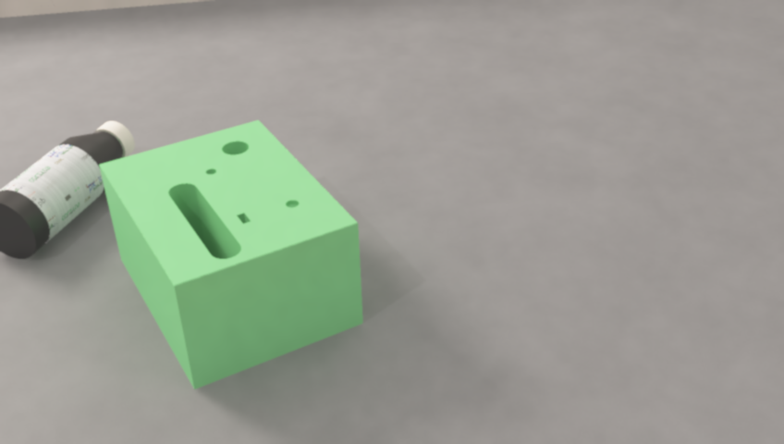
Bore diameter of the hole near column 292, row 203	8 millimeters
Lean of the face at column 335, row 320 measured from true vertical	0°
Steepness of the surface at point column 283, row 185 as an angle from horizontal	0°
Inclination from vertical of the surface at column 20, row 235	0°
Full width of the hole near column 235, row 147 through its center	18 millimeters
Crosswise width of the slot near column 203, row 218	17 millimeters
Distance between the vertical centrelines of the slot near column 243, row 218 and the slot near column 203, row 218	24 millimeters
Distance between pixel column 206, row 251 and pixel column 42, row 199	179 millimeters
